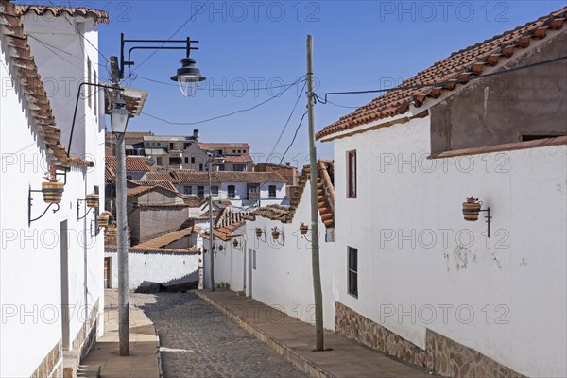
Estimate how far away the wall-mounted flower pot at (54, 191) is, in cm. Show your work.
Endpoints: (41, 191), (63, 191)
Real size ≈ 25.7 cm
Size in pixels = 63 − 41 = 22 px
Focal length ≈ 670 px
Distance = focal length × real size / size in pixels = 670 × 25.7 / 22 = 782.7 cm
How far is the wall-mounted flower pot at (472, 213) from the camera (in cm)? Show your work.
Endpoints: (471, 202), (471, 221)
Real size ≈ 24.1 cm
Size in pixels = 221 − 202 = 19 px
Distance = focal length × real size / size in pixels = 670 × 24.1 / 19 = 849.8 cm
